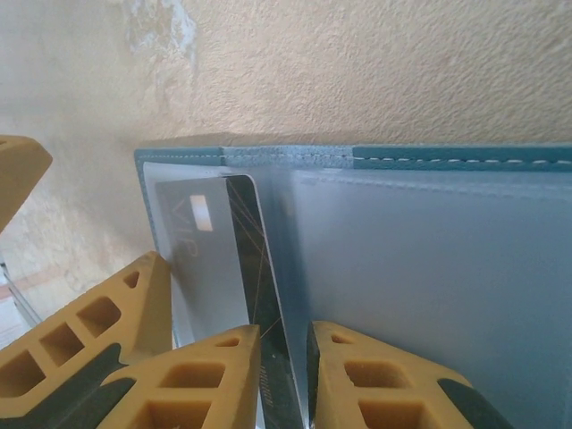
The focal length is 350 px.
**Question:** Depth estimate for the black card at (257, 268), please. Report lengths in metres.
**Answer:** 0.102 metres

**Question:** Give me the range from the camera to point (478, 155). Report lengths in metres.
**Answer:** 0.061 metres

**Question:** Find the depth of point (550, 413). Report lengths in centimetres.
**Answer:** 6.5 centimetres

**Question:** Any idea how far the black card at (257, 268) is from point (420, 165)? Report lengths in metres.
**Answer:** 0.055 metres

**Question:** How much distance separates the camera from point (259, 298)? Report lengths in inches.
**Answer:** 4.1 inches

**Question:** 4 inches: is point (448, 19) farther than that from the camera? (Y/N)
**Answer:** N

